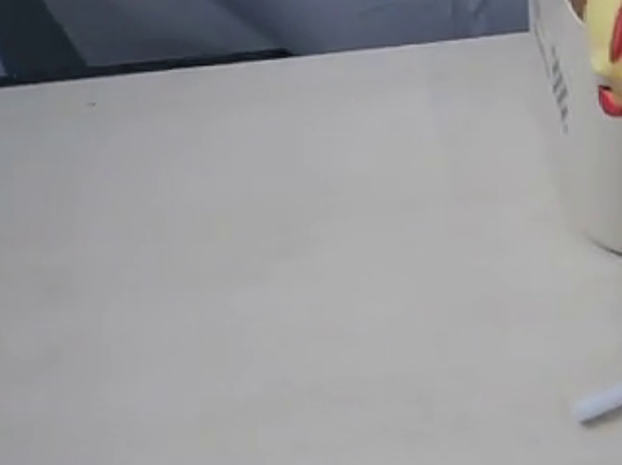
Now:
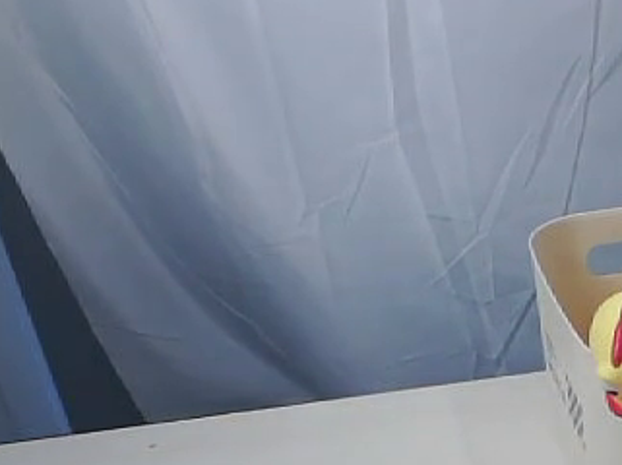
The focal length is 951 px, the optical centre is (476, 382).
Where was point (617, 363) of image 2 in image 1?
[615, 56]
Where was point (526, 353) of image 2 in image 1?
[507, 7]
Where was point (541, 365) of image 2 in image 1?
[524, 24]
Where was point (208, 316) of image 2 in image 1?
out of view
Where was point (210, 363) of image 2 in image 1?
[154, 1]
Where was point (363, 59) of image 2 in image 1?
out of view
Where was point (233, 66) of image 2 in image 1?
out of view
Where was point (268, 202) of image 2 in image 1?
out of view
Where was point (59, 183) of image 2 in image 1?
out of view
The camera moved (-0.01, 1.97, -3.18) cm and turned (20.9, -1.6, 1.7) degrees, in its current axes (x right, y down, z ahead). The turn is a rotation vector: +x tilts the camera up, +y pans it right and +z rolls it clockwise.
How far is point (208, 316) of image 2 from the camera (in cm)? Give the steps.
Match in image 1: out of view, so can't triangulate
Depth ≈ 101.1 cm
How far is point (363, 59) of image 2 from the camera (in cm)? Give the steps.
Match in image 1: out of view, so can't triangulate
Depth ≈ 80.1 cm
